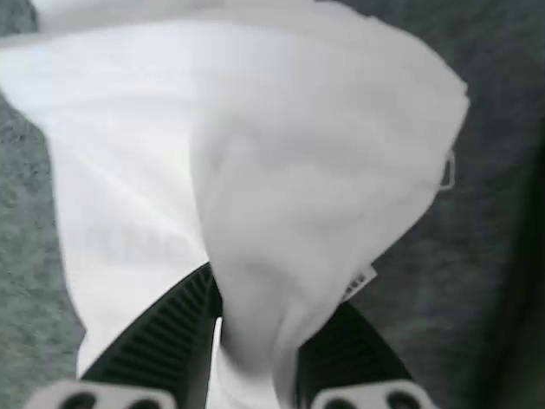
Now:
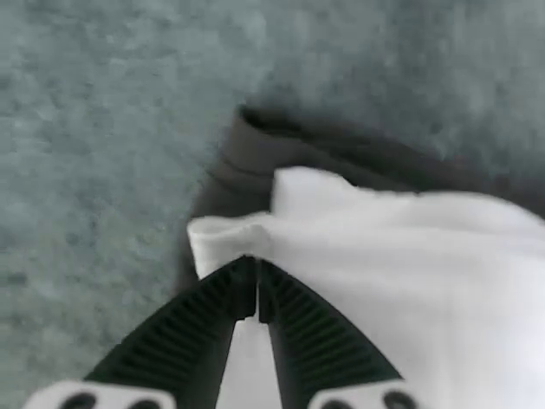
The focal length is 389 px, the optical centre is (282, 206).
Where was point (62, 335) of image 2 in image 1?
[433, 240]
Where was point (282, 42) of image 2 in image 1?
out of view
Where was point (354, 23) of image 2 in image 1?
out of view
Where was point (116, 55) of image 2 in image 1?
out of view
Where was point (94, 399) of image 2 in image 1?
on the gripper
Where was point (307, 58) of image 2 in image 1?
out of view
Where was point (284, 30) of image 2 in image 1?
out of view
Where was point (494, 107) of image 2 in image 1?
out of view
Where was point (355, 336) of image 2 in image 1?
on the gripper
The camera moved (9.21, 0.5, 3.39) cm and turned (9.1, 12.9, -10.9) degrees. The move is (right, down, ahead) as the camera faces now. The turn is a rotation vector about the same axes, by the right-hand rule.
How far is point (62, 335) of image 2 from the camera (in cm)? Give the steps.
Match in image 1: (433, 240)
Lens distortion: small
Without the rotation = (433, 240) rotated by (-9.1, -12.9, 10.9) degrees = (328, 319)
Parallax in x = 328 - 62 = 266 px
Pixels from centre = 328 - 282 = 46 px
Depth = (focal length * move right - pixels from centre * move ahead) / parallax = (389 * 9.21 - 46 * 3.39) / 266 = (3582.69 - 155.94) / 266 = 3426.75 / 266 = 12.9 cm
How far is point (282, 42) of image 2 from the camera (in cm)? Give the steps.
Match in image 1: out of view, so can't triangulate
Depth ~ 12.5 cm
